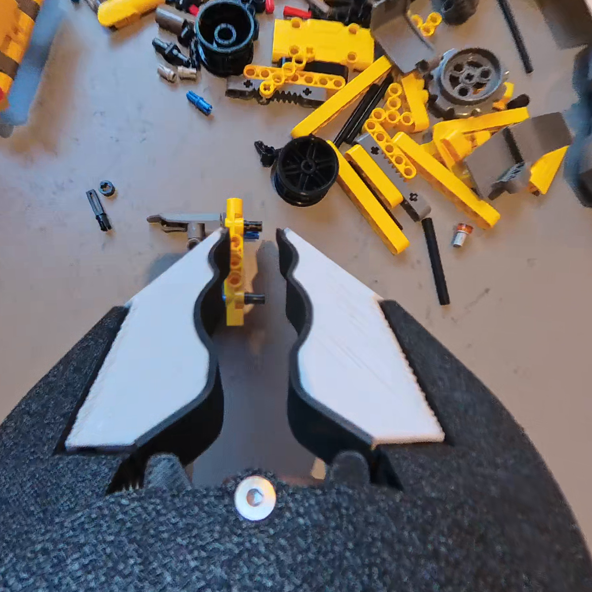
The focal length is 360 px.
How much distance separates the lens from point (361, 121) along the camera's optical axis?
0.194 m

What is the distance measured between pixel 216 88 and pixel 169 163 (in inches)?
2.01

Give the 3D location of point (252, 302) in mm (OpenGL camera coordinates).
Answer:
(-21, -3, -158)

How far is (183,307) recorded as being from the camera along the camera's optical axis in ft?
0.301

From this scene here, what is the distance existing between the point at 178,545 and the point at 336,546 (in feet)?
0.068

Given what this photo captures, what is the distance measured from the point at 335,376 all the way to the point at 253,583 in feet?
0.129

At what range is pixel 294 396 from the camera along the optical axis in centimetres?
7.6

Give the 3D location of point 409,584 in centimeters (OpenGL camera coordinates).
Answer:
(1.3, -3.5, -4.8)

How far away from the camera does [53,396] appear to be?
0.220 ft

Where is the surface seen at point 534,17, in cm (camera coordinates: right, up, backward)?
(14.2, 16.9, -22.0)

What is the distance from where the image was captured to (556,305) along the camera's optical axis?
0.209 meters

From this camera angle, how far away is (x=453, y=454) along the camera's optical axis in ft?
0.220

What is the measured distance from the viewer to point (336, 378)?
0.255 ft

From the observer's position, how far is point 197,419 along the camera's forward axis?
0.226ft

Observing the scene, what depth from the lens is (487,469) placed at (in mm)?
65

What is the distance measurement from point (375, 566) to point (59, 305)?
17.8cm
